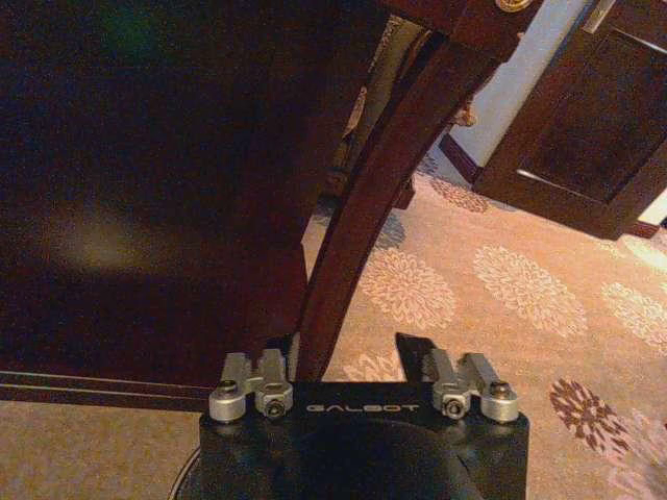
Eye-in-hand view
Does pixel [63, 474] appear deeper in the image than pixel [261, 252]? nope
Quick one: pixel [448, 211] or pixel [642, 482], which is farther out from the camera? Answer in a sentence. The more distant is pixel [448, 211].
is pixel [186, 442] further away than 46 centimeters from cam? yep
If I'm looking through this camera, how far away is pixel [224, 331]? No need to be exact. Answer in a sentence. The camera is 103 centimeters from pixel [224, 331].
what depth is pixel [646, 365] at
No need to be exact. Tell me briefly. Around 152 centimeters.
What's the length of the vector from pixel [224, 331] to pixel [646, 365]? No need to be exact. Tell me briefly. Best guess: 156 centimeters.
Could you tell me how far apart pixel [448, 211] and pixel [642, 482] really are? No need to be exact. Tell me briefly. roughly 125 centimeters
